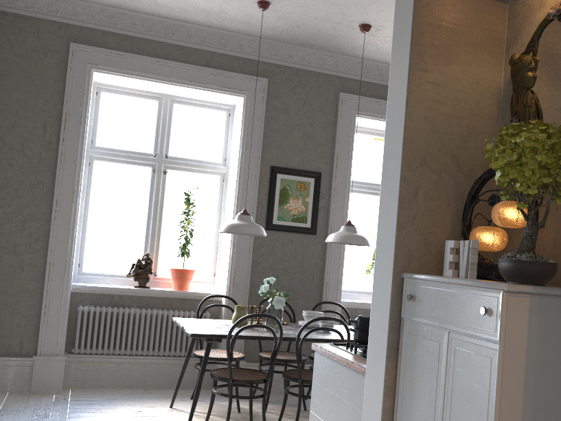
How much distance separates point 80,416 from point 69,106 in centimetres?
255

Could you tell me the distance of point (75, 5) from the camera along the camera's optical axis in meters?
5.28

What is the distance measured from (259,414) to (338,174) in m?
2.40

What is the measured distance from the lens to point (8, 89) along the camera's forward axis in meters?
5.18

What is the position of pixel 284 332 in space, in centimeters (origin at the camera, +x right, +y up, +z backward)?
(3, -94, -468)

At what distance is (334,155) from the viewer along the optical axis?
600cm

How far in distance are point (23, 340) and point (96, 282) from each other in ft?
2.67

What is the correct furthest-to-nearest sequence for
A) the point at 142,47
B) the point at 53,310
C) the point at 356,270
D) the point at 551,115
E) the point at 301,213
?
the point at 356,270 > the point at 301,213 > the point at 142,47 > the point at 53,310 > the point at 551,115

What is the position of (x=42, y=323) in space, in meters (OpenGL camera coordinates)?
(-1.99, -0.95, -5.15)

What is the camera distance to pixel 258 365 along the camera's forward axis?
5659 millimetres

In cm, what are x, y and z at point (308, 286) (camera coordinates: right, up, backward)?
(27, -74, -589)

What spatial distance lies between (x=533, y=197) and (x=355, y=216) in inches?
327

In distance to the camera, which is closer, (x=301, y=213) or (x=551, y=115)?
(x=551, y=115)

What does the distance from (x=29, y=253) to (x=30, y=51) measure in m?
1.70

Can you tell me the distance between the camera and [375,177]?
1053cm

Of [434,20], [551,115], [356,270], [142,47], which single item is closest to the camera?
[551,115]

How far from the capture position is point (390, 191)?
2.53m

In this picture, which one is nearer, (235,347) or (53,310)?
(53,310)

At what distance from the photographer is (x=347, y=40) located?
552 cm

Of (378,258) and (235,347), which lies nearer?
(378,258)

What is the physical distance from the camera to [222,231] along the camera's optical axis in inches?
183

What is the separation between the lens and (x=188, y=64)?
5.60 metres

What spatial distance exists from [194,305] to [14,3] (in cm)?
303
